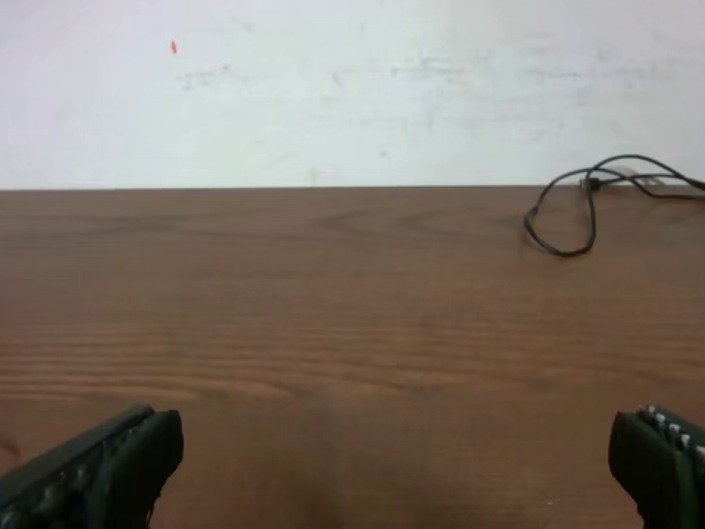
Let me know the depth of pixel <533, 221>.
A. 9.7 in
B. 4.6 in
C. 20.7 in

C. 20.7 in

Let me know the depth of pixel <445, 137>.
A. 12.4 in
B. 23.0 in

B. 23.0 in

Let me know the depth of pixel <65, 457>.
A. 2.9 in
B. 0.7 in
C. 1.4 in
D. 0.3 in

A. 2.9 in

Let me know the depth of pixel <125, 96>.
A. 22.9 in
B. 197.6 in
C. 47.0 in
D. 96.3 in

A. 22.9 in

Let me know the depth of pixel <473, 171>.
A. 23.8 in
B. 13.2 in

A. 23.8 in

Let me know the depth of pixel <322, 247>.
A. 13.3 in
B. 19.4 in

B. 19.4 in

